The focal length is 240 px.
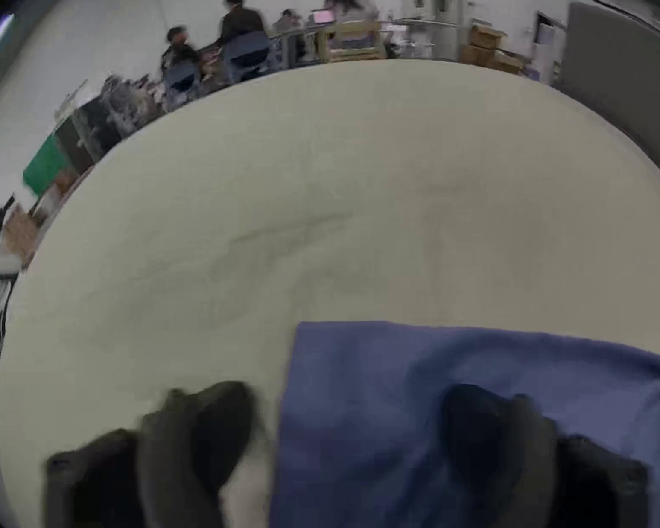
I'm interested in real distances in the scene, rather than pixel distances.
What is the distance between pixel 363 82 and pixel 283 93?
176 millimetres

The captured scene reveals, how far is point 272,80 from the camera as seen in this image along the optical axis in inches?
23.32

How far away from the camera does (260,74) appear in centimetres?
216.2

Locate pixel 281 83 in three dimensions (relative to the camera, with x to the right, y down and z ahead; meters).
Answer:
(-0.137, -0.484, 0.530)

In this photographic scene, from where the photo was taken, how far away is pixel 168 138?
45.3 cm

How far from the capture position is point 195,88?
205.1 centimetres

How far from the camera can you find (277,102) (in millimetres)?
411

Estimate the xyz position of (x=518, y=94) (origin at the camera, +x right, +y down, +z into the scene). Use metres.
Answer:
(0.440, -0.421, 0.369)

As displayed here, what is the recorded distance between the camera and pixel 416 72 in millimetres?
472

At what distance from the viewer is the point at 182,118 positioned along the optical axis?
1.836 feet

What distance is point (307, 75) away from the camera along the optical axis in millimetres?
552

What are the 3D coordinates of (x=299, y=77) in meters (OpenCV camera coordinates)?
(-0.092, -0.519, 0.546)

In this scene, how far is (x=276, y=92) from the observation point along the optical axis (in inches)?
18.40
